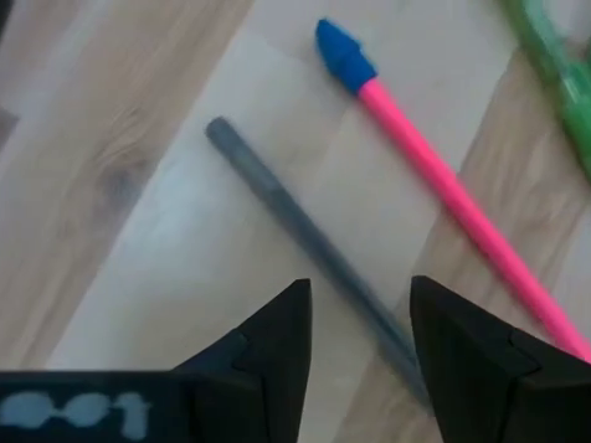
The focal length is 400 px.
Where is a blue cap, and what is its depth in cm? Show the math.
Location: (349, 67)
Endpoints: (328, 67), (356, 39)
Apparent span = sqrt((356 - 328)**2 + (67 - 39)**2) = 40 px
Physical span ~ 1.2 cm
Depth = focal length * physical span / apparent span = 400 * 1.2 / 40 = 12.0 cm
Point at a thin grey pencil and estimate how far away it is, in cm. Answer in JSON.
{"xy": [396, 345], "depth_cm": 12.6}
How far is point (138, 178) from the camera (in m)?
0.12
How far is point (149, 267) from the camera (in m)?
0.12
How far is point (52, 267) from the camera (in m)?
0.12
